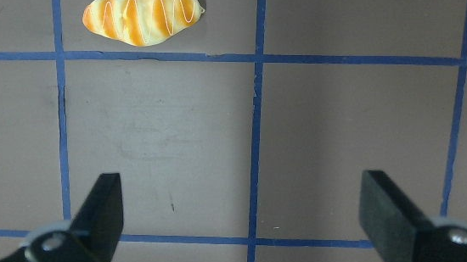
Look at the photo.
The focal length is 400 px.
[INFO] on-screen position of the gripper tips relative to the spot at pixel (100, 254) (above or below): above
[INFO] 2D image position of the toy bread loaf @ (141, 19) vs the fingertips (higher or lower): higher
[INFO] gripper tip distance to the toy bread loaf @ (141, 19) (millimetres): 307
